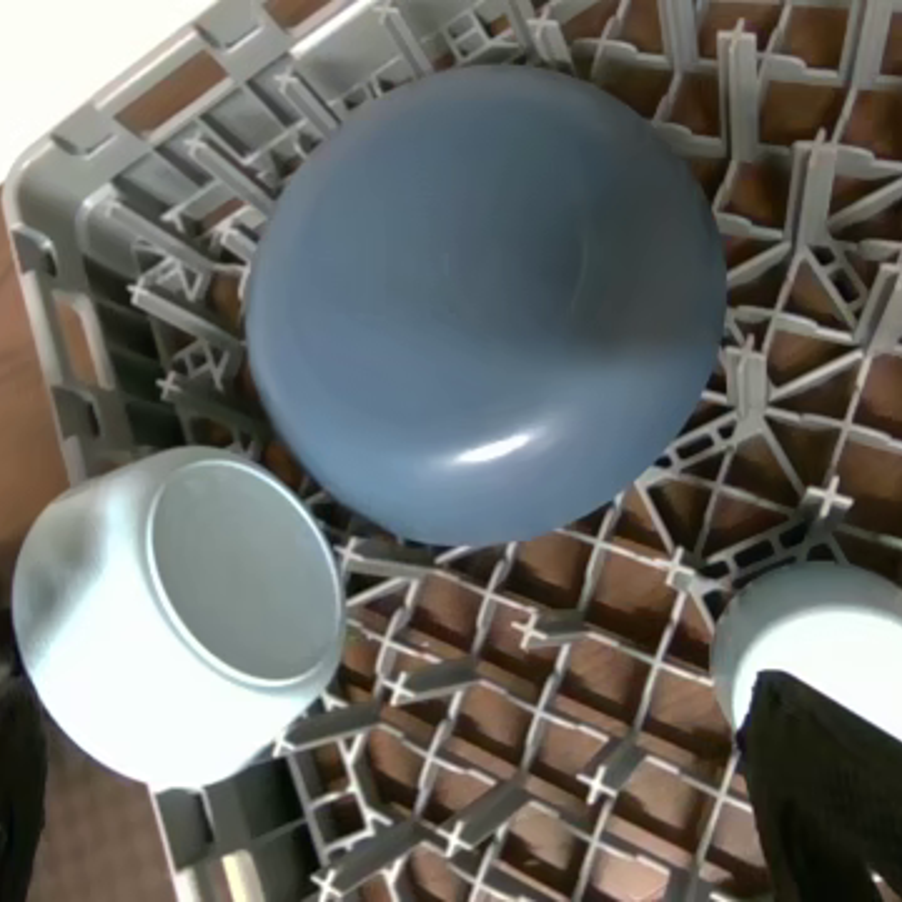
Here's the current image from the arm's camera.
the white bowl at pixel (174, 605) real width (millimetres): 108
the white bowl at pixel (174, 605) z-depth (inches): 9.4
